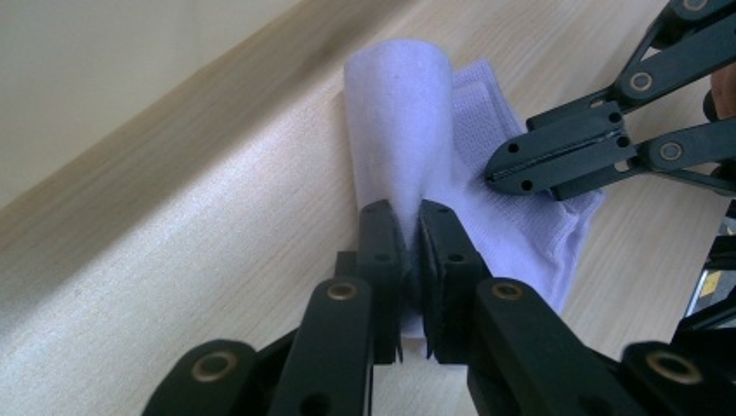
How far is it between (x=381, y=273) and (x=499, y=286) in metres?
0.02

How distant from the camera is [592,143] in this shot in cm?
10.6

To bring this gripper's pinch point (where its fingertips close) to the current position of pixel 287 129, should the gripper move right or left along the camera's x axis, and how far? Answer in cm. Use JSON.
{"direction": "left", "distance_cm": 3.7}

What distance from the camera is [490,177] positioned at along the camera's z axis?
10.5cm

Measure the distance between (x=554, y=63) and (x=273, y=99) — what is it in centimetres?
13.6

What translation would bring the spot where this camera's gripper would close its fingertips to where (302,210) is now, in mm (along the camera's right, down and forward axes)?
(-32, -7, 14)

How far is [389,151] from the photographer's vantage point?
3.51 inches

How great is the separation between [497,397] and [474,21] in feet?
0.51

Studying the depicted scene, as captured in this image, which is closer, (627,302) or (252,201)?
(252,201)

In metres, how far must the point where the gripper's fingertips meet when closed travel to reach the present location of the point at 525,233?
0.04

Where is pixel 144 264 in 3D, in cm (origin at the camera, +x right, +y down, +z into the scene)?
(-6.5, 1.6, 10.9)

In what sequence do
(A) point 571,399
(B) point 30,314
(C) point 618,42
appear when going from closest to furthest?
(A) point 571,399 < (B) point 30,314 < (C) point 618,42

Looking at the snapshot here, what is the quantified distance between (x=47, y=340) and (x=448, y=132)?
0.12 m

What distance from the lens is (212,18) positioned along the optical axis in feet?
0.32

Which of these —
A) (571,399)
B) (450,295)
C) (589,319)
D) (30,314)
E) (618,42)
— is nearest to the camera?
(571,399)

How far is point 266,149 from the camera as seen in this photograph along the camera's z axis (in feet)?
0.41

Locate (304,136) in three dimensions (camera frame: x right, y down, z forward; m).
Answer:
(-0.022, -0.025, 0.131)

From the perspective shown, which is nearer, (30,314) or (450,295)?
(450,295)

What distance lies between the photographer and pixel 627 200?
0.18 m

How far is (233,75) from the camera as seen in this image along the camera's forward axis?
0.412ft

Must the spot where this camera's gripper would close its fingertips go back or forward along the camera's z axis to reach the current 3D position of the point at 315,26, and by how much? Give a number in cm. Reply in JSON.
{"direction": "forward", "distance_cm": 2.5}

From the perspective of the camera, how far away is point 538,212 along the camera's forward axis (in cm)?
13.4

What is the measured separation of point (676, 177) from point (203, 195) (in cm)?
13.9

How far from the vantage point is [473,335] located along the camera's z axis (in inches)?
2.77

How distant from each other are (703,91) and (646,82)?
0.17 metres

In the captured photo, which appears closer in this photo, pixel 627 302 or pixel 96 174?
pixel 96 174

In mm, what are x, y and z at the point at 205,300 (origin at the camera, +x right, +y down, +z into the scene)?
(-49, 28, 113)
